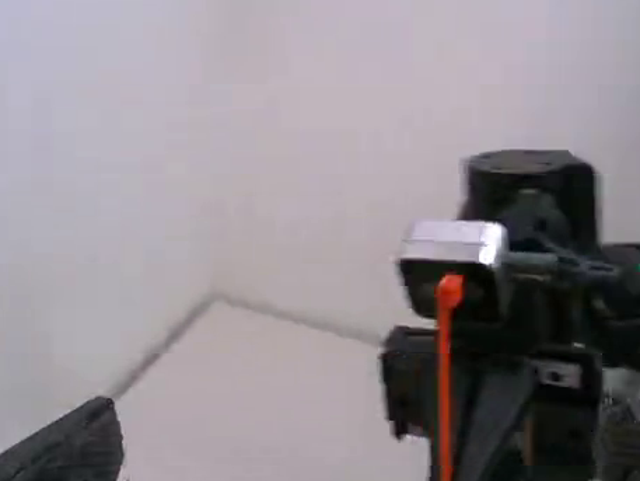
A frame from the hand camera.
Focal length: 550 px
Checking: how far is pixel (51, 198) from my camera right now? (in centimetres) Estimated at 57.7 cm.
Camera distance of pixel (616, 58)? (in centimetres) It's roughly 79.3 cm from the lens.
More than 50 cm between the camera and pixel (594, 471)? No
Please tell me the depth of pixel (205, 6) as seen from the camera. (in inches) 30.8 in from the camera.
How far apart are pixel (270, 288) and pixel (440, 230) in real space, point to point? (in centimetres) Somewhere around 87.9 cm.
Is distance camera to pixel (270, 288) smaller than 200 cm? Yes
